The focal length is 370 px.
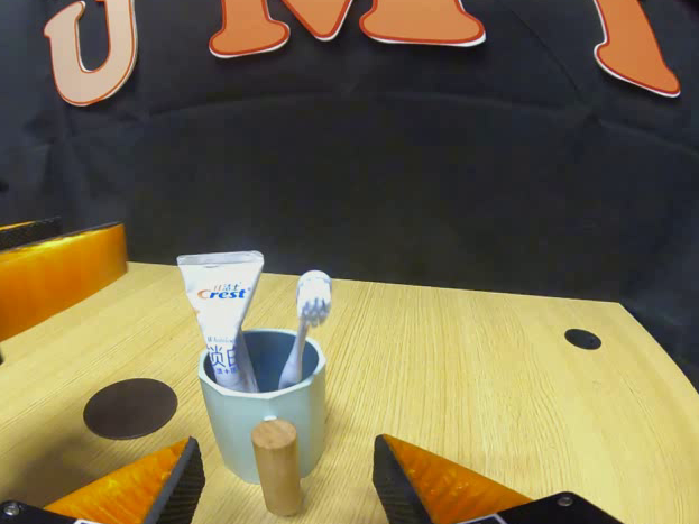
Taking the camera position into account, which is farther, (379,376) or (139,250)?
(139,250)

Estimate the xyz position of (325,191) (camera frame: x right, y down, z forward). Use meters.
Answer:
(-0.030, -0.113, 0.498)

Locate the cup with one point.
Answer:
(266, 414)

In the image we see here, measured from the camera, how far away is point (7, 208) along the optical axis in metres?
0.519

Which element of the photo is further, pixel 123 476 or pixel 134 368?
pixel 134 368

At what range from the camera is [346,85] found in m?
0.412

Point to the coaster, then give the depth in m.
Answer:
[129,408], 0.254 m

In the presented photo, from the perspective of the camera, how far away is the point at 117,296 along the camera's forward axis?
491mm

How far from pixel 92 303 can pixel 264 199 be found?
13.33 inches

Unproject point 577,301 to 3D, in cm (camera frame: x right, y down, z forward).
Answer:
(36.6, 5.8, 48.4)

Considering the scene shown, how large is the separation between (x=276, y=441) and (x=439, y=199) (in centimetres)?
41.1

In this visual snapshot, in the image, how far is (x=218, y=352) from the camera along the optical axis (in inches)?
7.03

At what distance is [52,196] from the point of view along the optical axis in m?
0.577

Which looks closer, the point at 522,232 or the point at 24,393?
the point at 24,393

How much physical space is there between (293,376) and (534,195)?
0.413m

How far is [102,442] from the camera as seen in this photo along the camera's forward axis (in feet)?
0.680

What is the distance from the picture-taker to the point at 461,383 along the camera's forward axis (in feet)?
1.044

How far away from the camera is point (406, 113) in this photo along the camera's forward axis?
41.8cm

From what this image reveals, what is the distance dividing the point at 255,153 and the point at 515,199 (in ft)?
1.203
